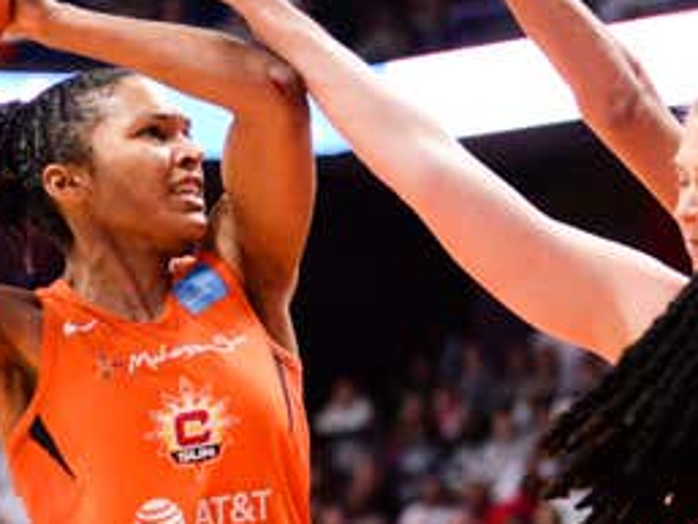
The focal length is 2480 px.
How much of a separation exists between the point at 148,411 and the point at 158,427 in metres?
0.03

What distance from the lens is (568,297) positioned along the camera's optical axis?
3.46 m

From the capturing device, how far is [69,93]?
4027 millimetres

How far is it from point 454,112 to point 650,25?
1.79 metres

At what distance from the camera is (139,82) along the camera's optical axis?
13.2ft

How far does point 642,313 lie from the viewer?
11.3ft

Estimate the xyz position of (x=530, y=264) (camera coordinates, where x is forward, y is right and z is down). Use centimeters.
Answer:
(345, 25, 0)

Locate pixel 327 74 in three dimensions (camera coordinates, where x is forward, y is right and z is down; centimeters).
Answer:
(364, -3, -27)

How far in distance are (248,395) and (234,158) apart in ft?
1.29

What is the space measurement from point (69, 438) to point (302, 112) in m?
0.63

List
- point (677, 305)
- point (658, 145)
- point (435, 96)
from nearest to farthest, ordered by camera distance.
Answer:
point (677, 305)
point (658, 145)
point (435, 96)

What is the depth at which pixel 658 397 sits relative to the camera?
2.69m

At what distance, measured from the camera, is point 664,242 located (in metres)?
17.3

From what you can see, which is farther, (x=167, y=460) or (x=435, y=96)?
(x=435, y=96)

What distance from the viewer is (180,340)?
12.6 ft

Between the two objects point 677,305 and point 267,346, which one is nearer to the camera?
point 677,305

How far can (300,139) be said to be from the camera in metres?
3.92

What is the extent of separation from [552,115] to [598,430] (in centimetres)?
1206

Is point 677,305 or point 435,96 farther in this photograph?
point 435,96

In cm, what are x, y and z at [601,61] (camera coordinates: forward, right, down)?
(362, 37, -29)

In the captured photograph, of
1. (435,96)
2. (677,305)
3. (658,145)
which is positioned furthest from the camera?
(435,96)

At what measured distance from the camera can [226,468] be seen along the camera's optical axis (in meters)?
3.74

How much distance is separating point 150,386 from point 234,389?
0.13 meters
